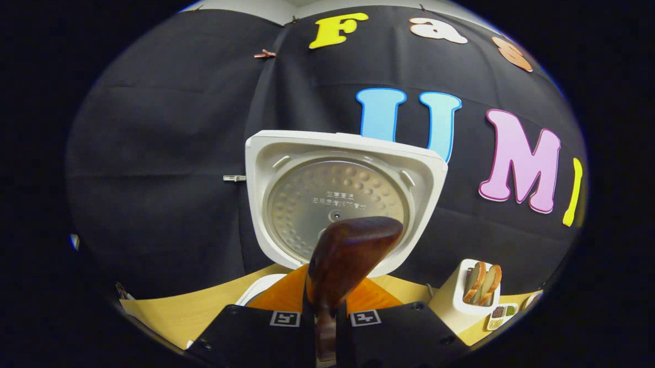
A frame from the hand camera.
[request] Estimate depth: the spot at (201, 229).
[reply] Somewhere near 23.6 in.
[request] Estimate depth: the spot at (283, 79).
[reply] Somewhere near 23.9 in.
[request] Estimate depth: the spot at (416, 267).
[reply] Somewhere near 18.6 in.
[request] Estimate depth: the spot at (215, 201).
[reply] Somewhere near 24.6 in.
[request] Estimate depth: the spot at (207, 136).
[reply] Somewhere near 22.6 in.
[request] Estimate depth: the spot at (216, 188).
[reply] Somewhere near 24.3 in.
